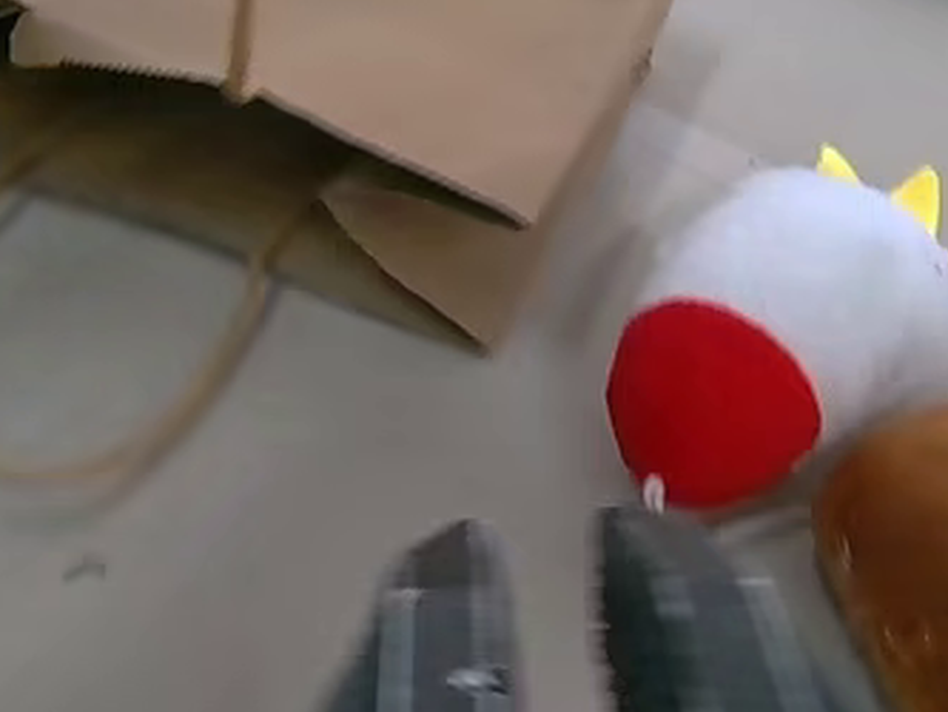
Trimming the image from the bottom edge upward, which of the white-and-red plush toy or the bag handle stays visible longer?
The white-and-red plush toy
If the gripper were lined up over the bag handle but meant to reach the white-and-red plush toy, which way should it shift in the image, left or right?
Right
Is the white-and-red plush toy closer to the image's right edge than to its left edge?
Yes
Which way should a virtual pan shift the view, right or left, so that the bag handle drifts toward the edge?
Right
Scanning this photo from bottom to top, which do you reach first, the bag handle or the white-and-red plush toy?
The bag handle
